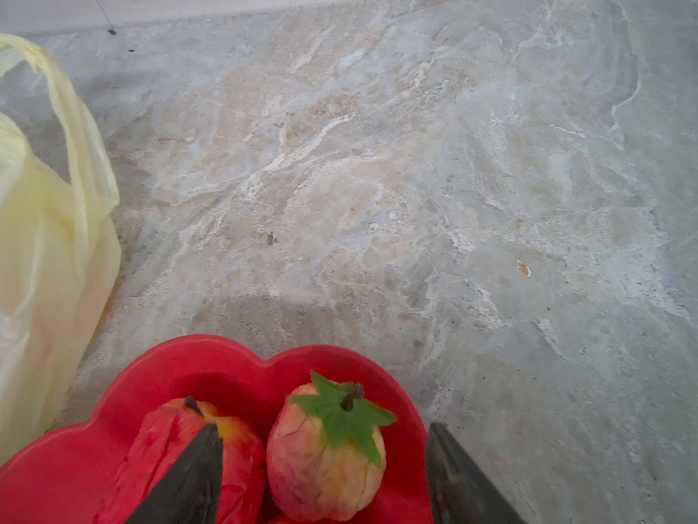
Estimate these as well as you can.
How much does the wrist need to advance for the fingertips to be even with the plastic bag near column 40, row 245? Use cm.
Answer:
Close to 10.1 centimetres.
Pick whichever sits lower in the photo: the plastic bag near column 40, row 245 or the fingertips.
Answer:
In the photo, the fingertips appear lower than the plastic bag near column 40, row 245.
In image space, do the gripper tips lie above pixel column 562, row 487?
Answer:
Yes.
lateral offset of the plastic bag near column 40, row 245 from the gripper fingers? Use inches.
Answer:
6.3 inches left or so.
